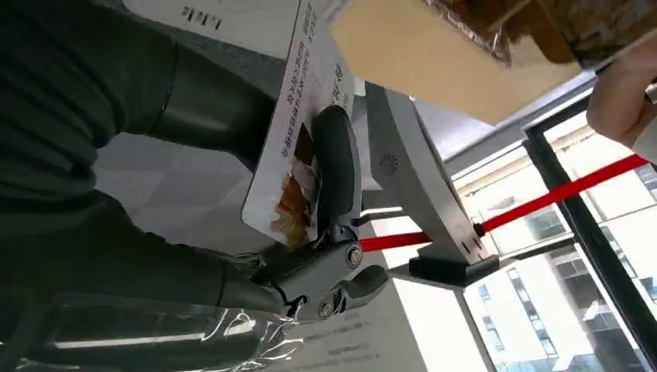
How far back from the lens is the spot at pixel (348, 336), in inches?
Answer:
Depth: 139.3in.
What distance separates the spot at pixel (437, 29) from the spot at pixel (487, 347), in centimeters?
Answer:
~416.9cm
